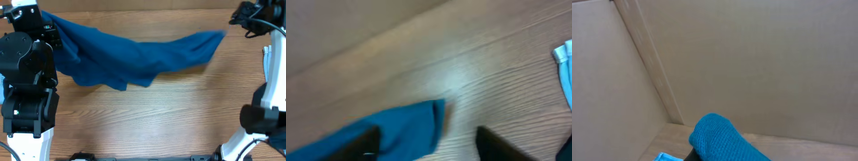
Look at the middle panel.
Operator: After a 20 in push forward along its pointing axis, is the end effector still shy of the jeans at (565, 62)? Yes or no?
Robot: No.
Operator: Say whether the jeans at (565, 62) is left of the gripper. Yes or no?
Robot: No.
